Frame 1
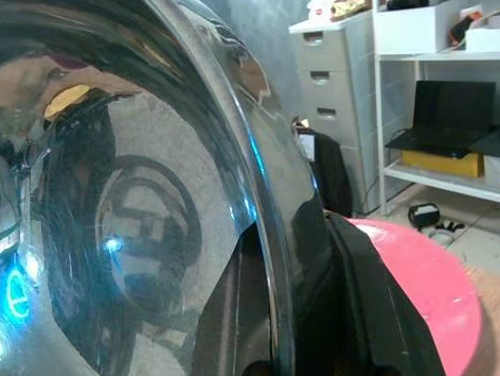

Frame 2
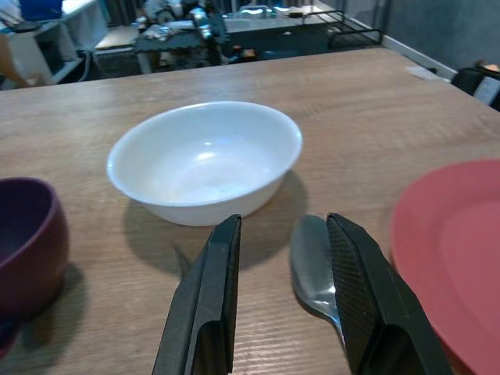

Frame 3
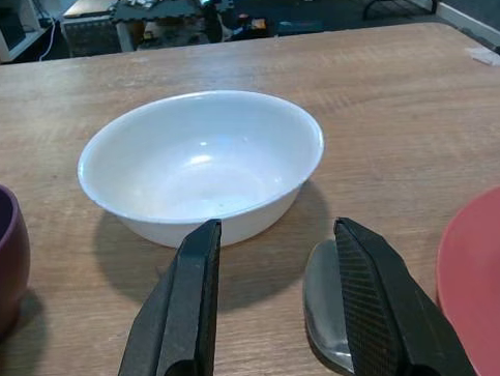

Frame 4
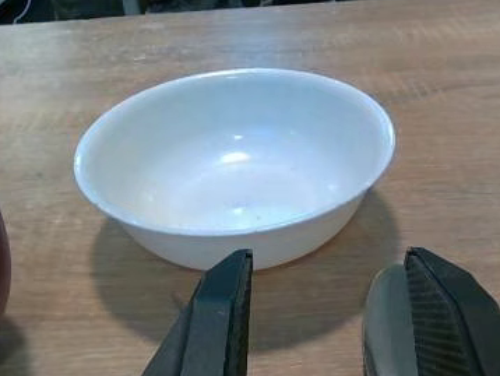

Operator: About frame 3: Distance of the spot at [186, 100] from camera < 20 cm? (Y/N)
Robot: N
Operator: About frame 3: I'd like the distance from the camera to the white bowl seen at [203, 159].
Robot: approx. 32.5 cm
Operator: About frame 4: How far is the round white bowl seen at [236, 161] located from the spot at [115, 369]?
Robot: approx. 14.5 cm
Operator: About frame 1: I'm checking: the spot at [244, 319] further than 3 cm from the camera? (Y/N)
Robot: Y
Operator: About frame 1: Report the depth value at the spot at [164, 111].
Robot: approx. 11.7 cm
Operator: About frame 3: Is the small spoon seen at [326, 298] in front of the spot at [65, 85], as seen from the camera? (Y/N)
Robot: Y
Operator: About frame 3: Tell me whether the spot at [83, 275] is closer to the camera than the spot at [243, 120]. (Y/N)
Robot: Y
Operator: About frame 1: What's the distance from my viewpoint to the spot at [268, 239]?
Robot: approx. 6.8 cm
